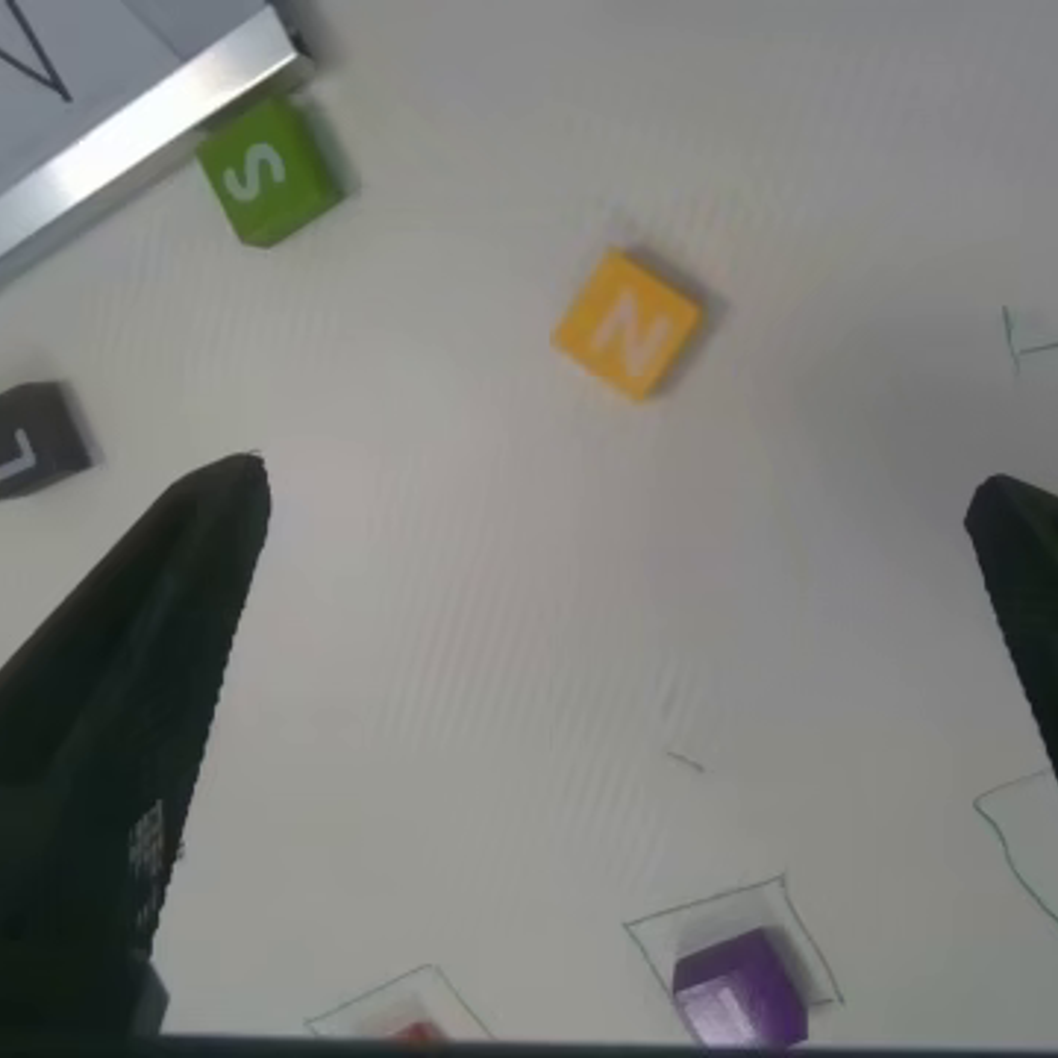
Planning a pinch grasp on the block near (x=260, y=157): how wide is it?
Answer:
roughly 1.3 inches
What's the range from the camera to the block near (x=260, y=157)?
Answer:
roughly 10.3 inches
